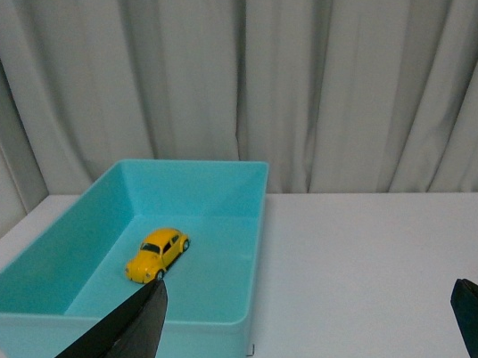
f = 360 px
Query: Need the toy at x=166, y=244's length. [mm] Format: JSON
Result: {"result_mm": 86}
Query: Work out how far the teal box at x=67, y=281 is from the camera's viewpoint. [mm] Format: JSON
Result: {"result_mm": 426}
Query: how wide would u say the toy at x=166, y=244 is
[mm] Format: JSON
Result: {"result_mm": 46}
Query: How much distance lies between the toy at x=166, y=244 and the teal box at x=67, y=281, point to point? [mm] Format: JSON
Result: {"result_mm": 123}
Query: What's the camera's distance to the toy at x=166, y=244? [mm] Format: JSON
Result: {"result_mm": 459}
